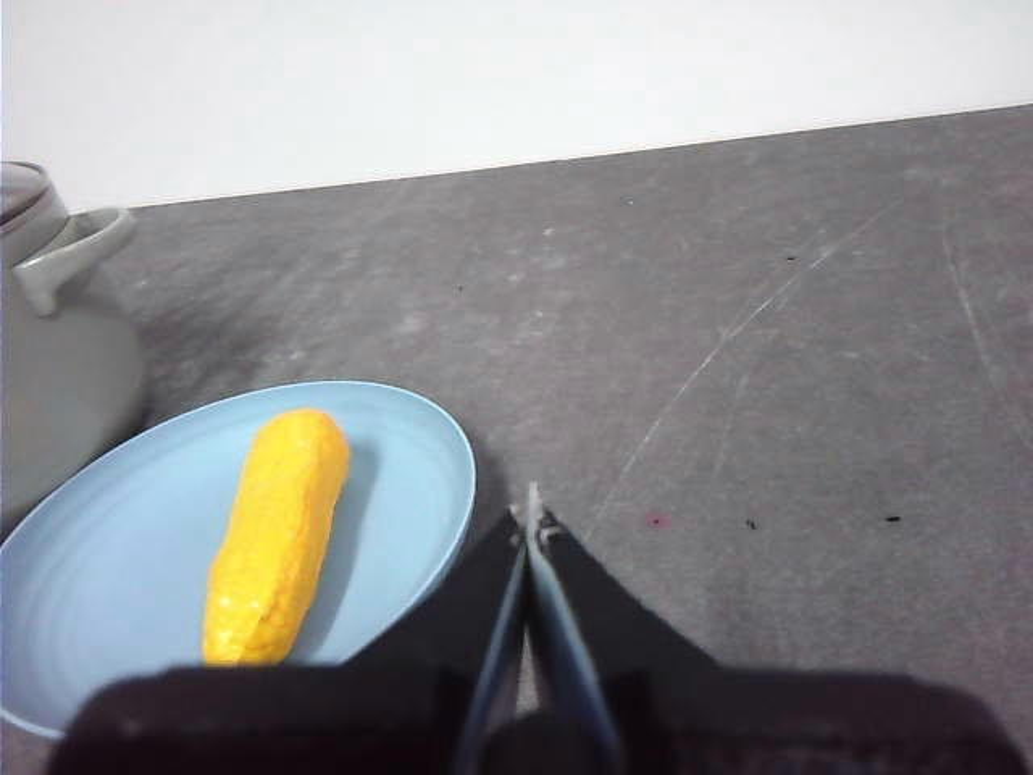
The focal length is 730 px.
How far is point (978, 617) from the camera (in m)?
0.238
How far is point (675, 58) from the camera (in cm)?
66.9
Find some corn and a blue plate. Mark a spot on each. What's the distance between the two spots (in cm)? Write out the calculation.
Corn: at (263, 577), depth ≈ 25.4 cm
Blue plate: at (105, 565), depth ≈ 31.5 cm
Offset across the image ≈ 9.1 cm
Depth offset = 31.5 - 25.4 = 6.1 cm
Total distance = √(offset across the image² + depth offset²) = √(9.1² + 6.1²) = 11.0 cm
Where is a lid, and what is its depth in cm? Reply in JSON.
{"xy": [29, 176], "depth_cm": 37.4}
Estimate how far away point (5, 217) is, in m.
0.317
